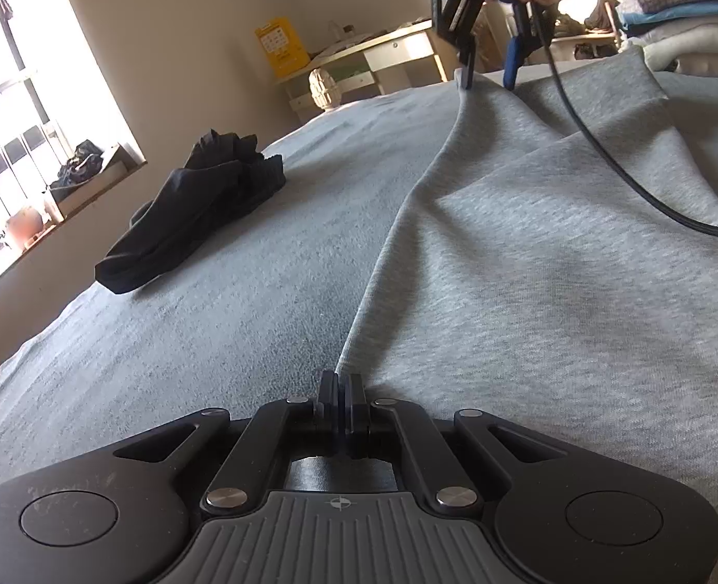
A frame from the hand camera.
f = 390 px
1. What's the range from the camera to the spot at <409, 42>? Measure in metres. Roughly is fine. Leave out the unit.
1.18
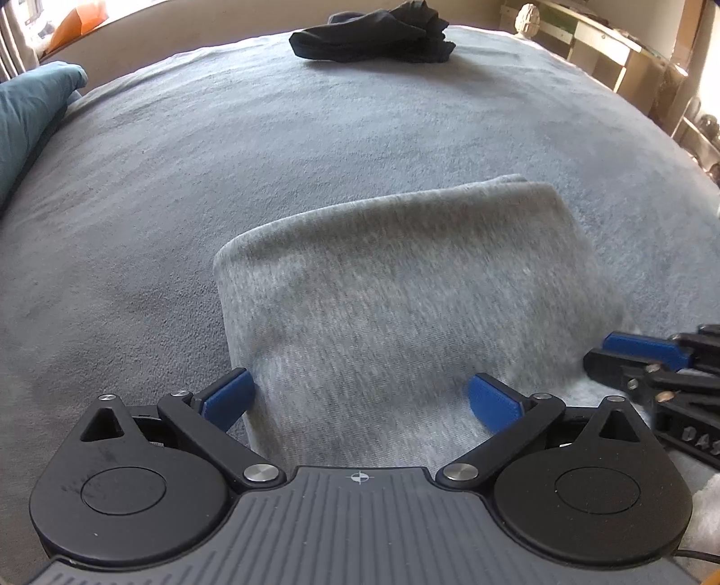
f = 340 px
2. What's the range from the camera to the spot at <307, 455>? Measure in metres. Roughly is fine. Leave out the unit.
0.13
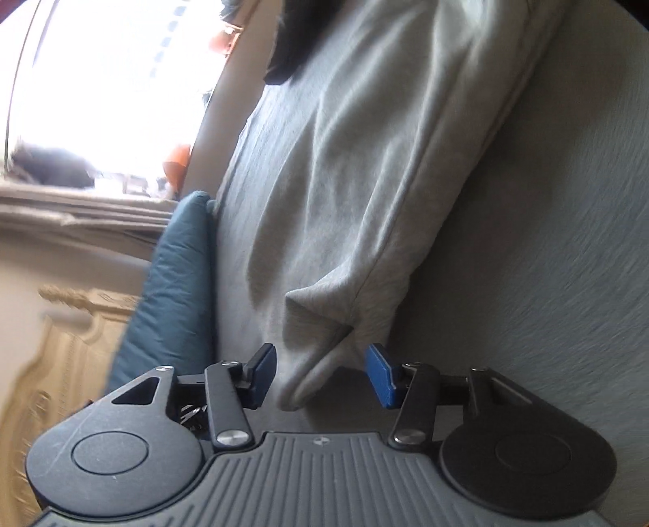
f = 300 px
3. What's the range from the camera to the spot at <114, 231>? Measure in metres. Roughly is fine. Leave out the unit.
1.20
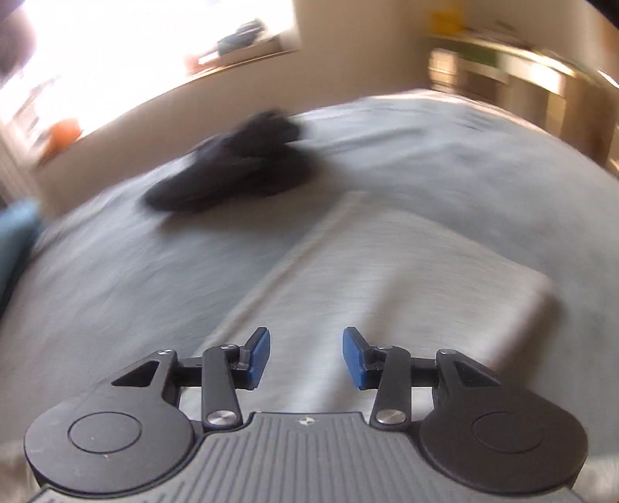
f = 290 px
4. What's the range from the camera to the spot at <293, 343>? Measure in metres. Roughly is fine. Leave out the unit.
0.25
